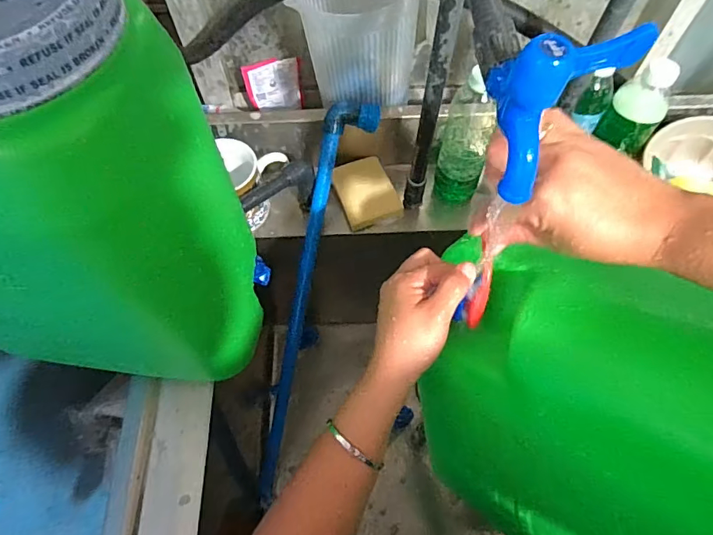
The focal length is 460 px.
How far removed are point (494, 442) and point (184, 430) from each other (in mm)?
343

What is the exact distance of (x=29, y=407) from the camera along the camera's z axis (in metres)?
0.63

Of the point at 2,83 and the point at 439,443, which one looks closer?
the point at 2,83

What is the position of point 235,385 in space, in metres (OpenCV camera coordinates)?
(-0.207, 0.201, 0.790)

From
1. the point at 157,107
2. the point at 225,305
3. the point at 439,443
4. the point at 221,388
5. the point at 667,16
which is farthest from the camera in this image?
the point at 221,388

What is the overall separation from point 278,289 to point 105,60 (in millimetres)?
710

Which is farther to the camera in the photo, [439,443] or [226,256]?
[439,443]

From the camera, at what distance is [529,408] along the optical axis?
1.110ft

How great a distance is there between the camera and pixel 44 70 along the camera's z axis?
20.4 cm

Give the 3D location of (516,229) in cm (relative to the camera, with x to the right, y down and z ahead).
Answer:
(11.5, -2.7, 33.4)

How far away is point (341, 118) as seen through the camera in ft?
1.90

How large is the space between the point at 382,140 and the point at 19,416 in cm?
63.7

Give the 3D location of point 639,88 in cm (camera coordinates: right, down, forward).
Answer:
(31.7, -20.0, 51.8)

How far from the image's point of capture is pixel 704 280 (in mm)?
263

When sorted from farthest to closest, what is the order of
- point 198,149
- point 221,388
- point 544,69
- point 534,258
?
point 221,388, point 534,258, point 198,149, point 544,69

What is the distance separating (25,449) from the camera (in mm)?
628

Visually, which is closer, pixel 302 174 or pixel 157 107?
pixel 157 107

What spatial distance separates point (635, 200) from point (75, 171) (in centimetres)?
31.5

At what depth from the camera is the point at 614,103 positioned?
21.35 inches

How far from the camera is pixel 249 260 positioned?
0.47 metres

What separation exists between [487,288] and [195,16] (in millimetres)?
545

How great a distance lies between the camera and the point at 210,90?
0.73 meters
